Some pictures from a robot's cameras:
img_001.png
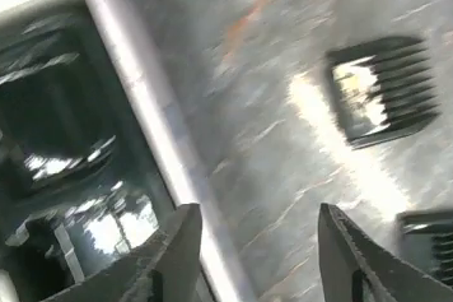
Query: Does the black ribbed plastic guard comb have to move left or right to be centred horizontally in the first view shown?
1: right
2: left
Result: 2
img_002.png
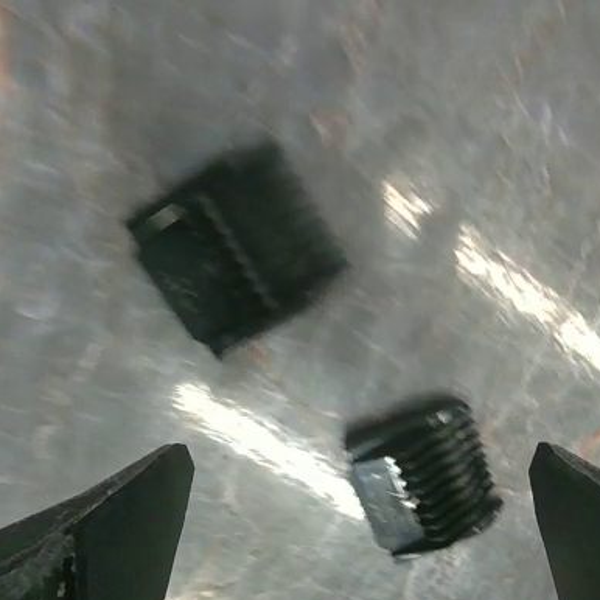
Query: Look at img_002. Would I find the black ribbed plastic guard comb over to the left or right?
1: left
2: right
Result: 2
